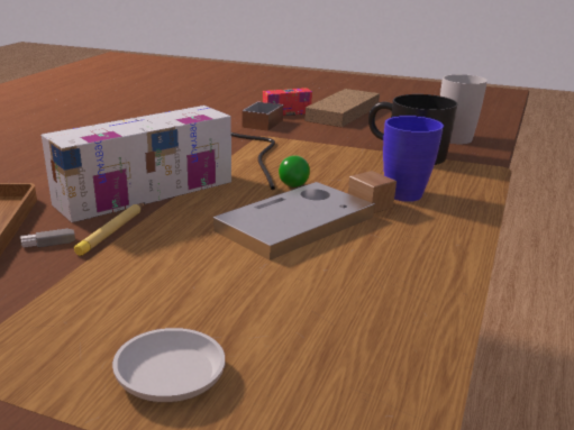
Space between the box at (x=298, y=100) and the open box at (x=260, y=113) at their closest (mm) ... 10 millimeters
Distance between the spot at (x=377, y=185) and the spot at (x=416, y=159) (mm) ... 57 millimeters
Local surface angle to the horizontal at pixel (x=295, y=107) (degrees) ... 90°
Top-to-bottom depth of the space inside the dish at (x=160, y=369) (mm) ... 10 millimeters
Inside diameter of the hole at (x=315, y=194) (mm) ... 35 millimeters
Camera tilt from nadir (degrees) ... 66°
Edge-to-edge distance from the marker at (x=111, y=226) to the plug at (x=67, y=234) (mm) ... 16 millimeters
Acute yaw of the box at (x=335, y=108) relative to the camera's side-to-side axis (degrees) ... 61°
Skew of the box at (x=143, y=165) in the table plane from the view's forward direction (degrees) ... 50°
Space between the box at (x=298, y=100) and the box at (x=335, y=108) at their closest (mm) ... 13 millimeters
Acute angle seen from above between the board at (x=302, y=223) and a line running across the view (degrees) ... 44°
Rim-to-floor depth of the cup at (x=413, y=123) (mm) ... 84 millimeters
